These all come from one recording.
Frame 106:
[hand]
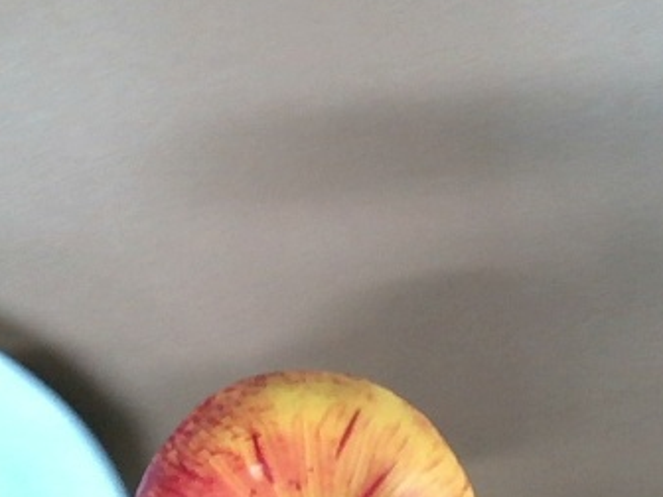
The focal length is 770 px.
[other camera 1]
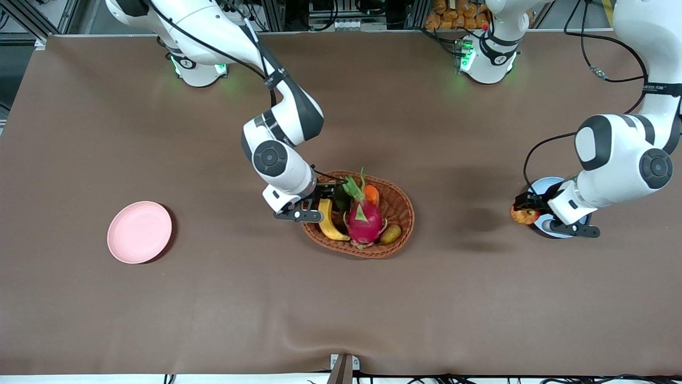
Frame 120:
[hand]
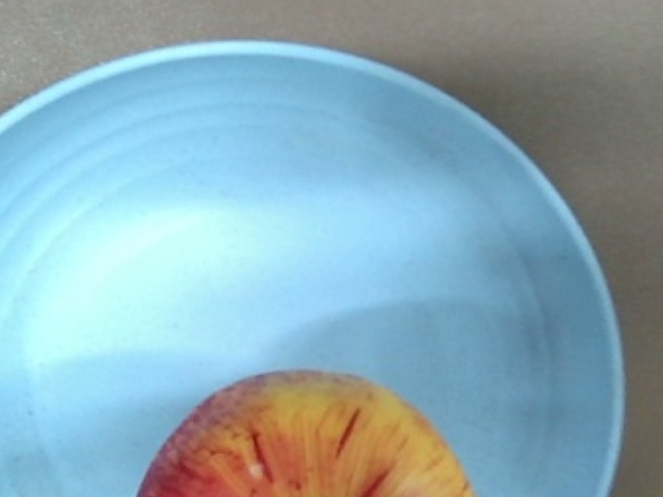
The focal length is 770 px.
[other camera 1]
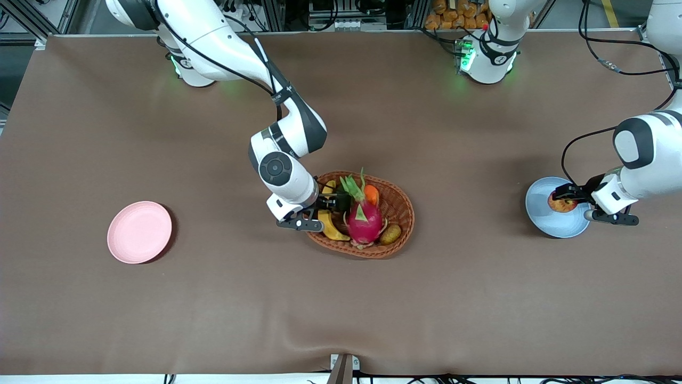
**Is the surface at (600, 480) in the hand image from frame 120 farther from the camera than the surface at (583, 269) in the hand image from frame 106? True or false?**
False

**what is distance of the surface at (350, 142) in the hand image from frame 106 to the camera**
272 mm

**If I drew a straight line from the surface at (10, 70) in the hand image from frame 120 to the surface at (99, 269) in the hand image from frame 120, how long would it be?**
55 mm

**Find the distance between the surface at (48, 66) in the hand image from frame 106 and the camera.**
258 mm

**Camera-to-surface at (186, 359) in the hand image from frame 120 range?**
213 mm

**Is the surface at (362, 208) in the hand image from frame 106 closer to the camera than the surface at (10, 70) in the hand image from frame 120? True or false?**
False

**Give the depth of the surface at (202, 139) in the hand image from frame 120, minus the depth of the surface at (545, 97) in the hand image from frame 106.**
-80 mm

